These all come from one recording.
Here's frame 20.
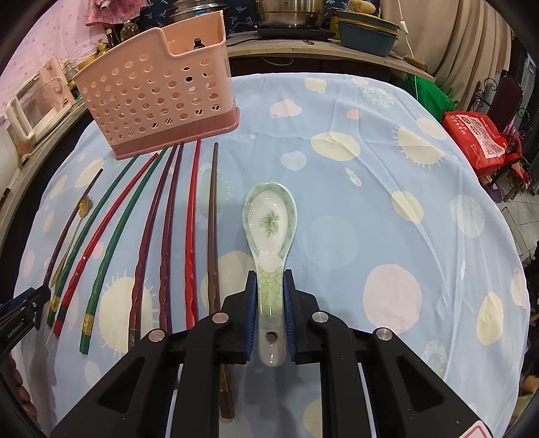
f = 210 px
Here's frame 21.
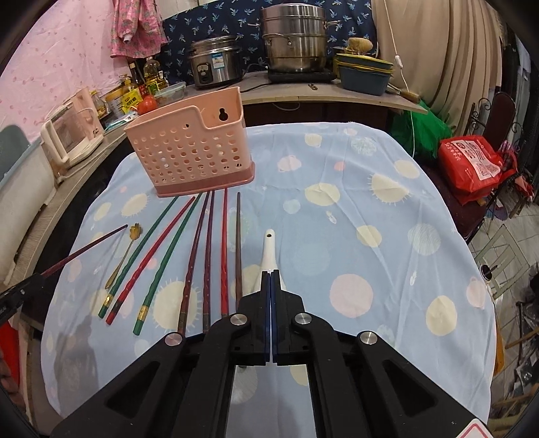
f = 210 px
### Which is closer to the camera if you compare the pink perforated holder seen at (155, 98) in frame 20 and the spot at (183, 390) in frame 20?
The closer one is the spot at (183, 390) in frame 20.

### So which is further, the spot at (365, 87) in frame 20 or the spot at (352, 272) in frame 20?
The spot at (365, 87) in frame 20, it's more distant.

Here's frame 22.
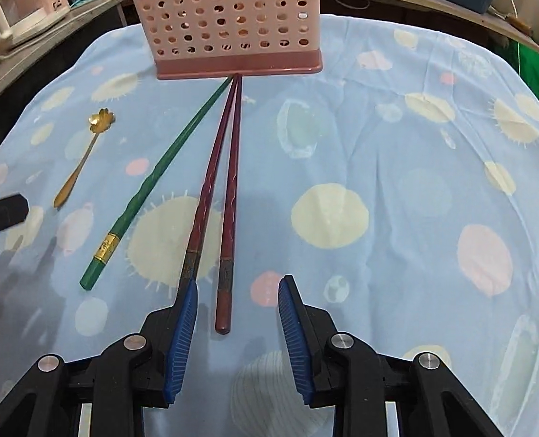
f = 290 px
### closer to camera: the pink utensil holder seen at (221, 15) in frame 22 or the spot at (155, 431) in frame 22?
The spot at (155, 431) in frame 22, by the look of it.

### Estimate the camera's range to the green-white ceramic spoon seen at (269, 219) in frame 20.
That's 5.5 inches.

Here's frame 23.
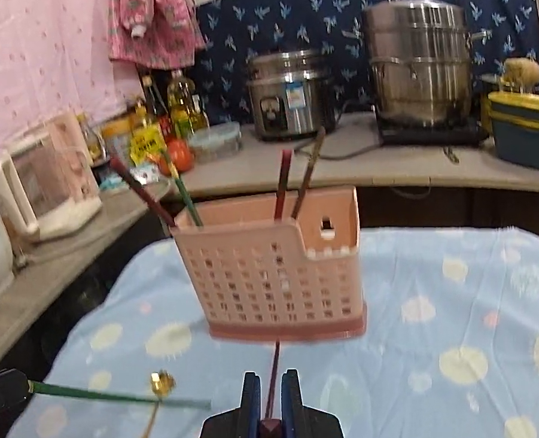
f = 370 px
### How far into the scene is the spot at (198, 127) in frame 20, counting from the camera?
The camera is 8.3 inches from the spot at (198, 127) in frame 20.

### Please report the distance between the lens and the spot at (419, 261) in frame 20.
About 4.9 inches.

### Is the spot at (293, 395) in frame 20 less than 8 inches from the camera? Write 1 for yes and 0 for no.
1

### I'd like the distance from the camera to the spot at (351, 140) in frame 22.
Approximately 8.2 inches.

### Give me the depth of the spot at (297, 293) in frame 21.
Somewhere near 8.1 inches.

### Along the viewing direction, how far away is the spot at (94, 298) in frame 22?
The spot at (94, 298) in frame 22 sits about 5.8 inches away.

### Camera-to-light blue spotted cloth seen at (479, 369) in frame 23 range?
Its depth is about 11.5 inches.

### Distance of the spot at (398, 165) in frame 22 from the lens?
It's roughly 7.6 inches from the lens.

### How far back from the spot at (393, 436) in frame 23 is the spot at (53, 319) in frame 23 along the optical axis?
Close to 17.5 inches.

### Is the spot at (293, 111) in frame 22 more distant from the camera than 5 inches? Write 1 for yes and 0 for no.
1

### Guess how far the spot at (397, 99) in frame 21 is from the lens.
22.8 inches, roughly.

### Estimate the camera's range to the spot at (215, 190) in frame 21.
13.1 inches or so.

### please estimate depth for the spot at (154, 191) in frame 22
I'd say 7.6 inches.

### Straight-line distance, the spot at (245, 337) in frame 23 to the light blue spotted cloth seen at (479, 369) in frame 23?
About 10.2 inches apart.

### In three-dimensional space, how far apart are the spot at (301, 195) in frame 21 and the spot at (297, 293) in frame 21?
Looks like 5.8 inches.

